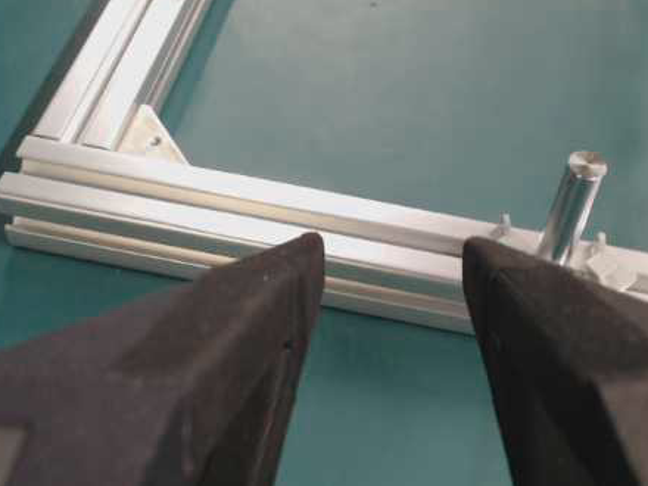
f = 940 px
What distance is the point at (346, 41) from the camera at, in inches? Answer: The depth is 17.2 in.
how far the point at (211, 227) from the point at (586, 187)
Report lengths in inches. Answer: approx 5.2 in
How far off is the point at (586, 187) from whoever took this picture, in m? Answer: Roughly 0.290 m.
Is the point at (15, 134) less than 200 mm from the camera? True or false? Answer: False
